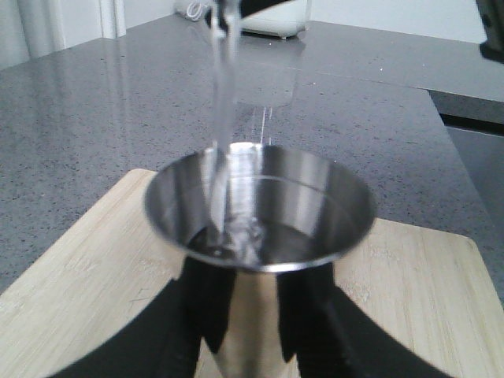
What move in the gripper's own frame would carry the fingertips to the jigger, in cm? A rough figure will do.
2 cm right, 3 cm up and 0 cm back
